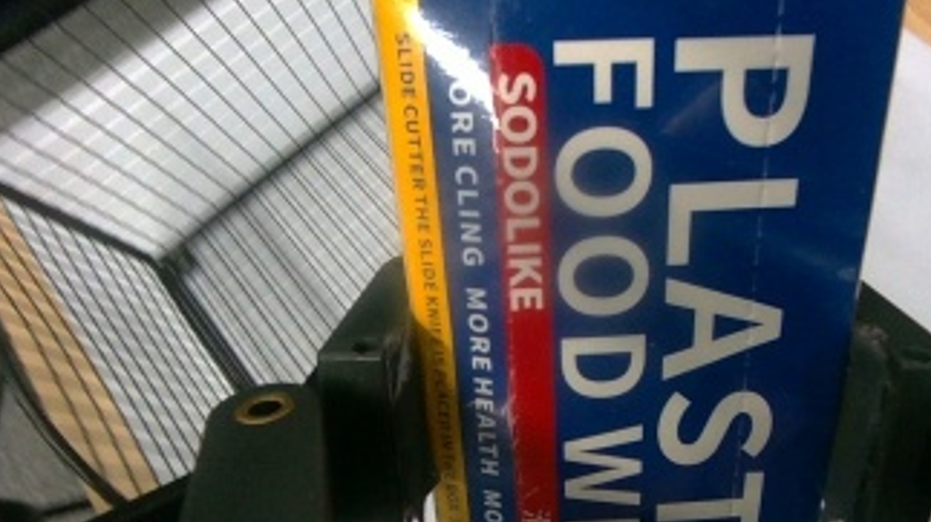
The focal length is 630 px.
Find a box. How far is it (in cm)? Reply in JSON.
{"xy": [638, 67], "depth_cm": 5.8}
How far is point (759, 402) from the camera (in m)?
0.070
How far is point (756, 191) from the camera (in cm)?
6.2
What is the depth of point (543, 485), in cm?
7.2
